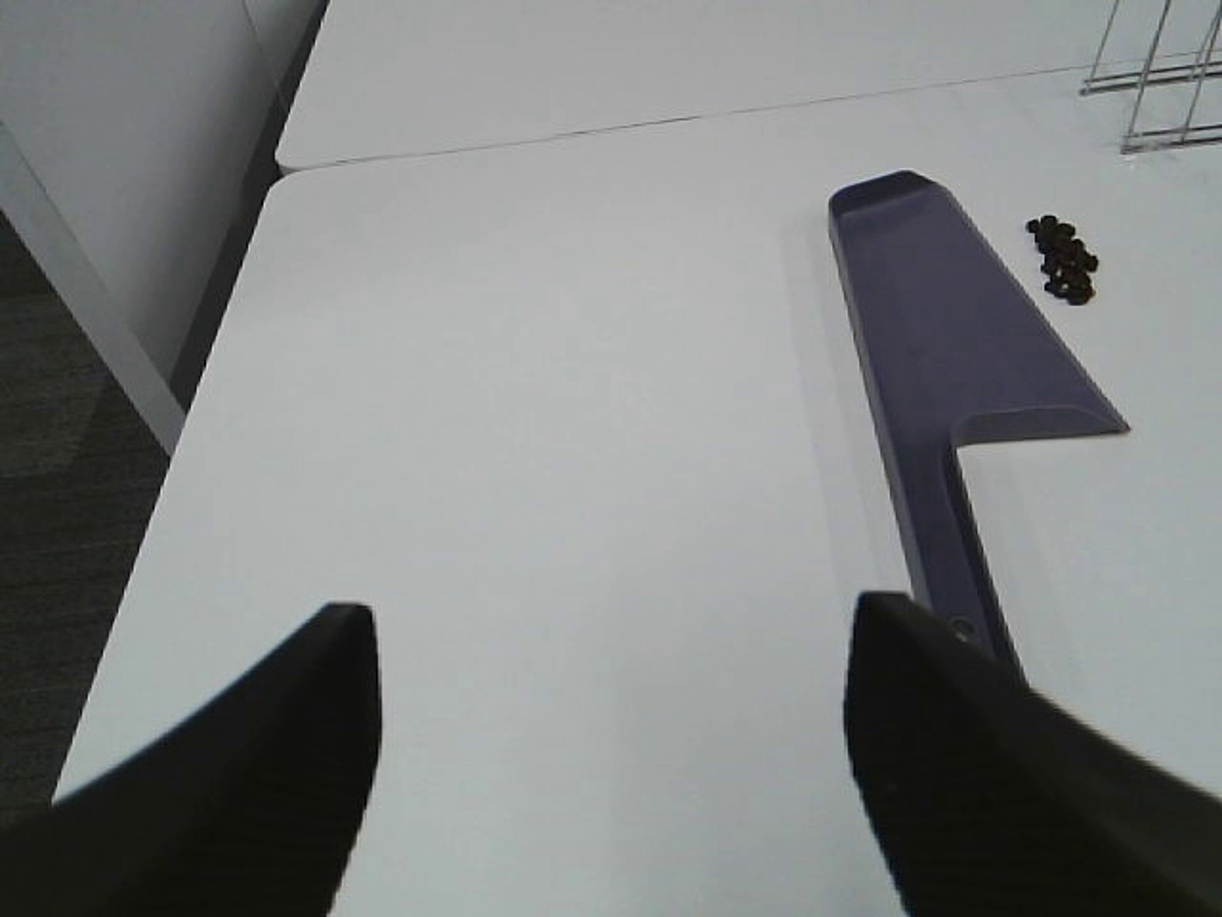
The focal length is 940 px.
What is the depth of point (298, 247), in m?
0.638
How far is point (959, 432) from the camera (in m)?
0.466
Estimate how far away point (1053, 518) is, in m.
0.428
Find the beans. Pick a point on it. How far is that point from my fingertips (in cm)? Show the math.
Where the fingertips would meet: at (607, 664), depth ≈ 12.1 cm
Beans: at (1064, 258), depth ≈ 54.7 cm
Forward = object depth - fingertip depth = 54.7 - 12.1 = 42.6 cm
Right of the fingertips ≈ 26.3 cm
Down from the fingertips ≈ -12.3 cm
Total distance = √(forward² + right² + down²) = √(42.6² + 26.3² + (-12.3)²) = 51.6 cm
